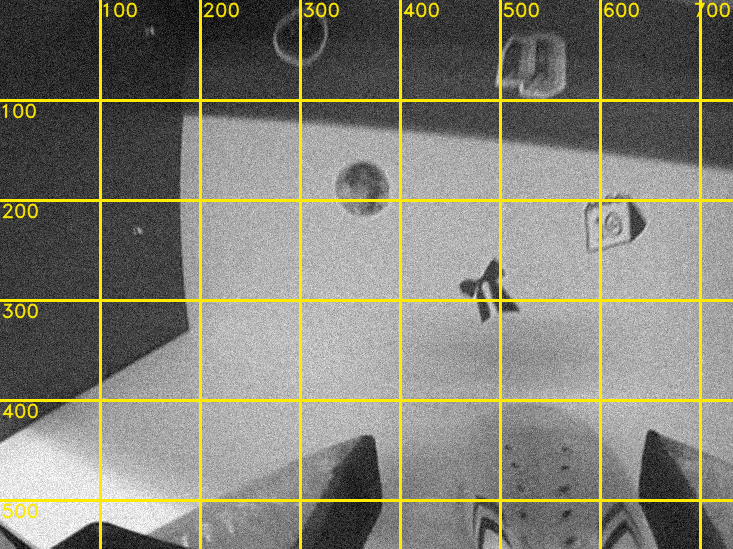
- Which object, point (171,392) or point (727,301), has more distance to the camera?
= point (171,392)
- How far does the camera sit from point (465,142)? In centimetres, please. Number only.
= 30.9
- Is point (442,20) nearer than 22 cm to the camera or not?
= no
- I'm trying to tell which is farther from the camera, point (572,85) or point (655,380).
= point (655,380)
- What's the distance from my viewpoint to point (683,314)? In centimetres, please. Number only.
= 29.9
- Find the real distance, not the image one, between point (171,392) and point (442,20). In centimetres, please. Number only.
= 33.0
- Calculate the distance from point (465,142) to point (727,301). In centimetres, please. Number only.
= 21.6
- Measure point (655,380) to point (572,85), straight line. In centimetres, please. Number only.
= 24.1
